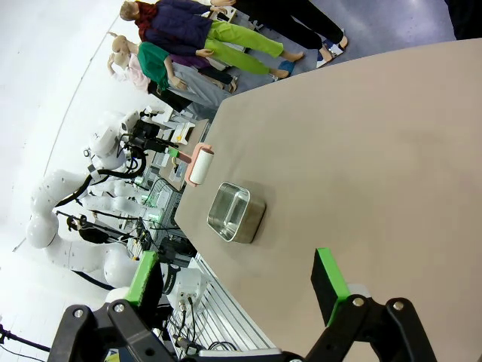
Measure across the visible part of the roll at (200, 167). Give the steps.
Physical size ≈ 10.2 cm
Edges: (195, 182), (207, 150)
Size in pixels = √((207 − 195)² + (182 − 150)²) = 34 px
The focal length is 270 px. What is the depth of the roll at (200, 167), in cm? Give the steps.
Depth = focal length × physical size ÷ size in pixels = 270 × 10.2 ÷ 34 = 81.0 cm
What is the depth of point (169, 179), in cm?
234.7
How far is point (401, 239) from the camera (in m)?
0.319
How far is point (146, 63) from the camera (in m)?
2.106
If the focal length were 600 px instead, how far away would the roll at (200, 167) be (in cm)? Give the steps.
Depth = focal length × physical size ÷ size in pixels = 600 × 10.2 ÷ 34 = 180.0 cm
